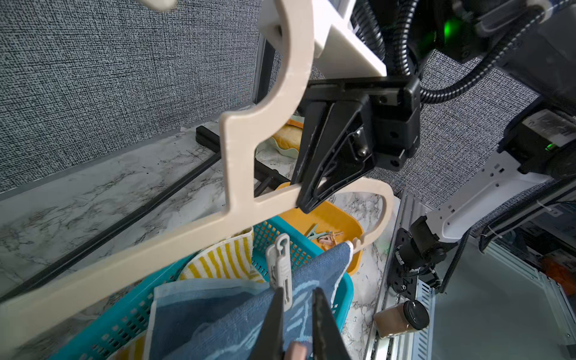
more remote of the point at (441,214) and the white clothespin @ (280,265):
The point at (441,214).
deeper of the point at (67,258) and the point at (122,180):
The point at (122,180).
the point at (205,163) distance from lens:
52.4 centimeters.
